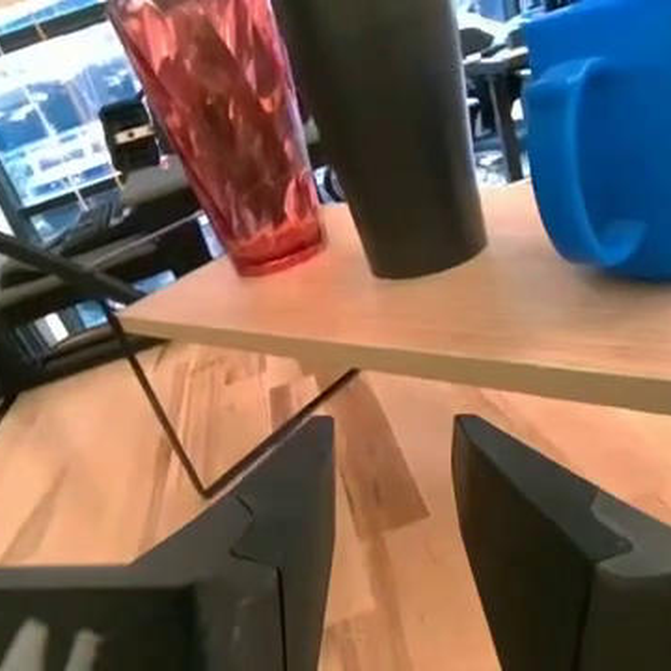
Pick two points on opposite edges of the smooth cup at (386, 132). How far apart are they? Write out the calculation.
Real span ≈ 6.4 cm
Edges: (323, 142), (467, 121)
Apparent span = √((467 − 323)² + (142 − 121)²) = 146 px
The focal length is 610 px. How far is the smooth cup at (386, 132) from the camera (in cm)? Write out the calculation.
Depth = focal length × real span ÷ apparent span = 610 × 6.4 ÷ 146 = 26.7 cm
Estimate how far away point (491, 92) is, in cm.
304.8
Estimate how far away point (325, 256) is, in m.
0.354
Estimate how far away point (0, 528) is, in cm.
48.3
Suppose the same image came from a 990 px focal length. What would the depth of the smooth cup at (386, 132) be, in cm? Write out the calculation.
Depth = focal length × real span ÷ apparent span = 990 × 6.4 ÷ 146 = 43.4 cm
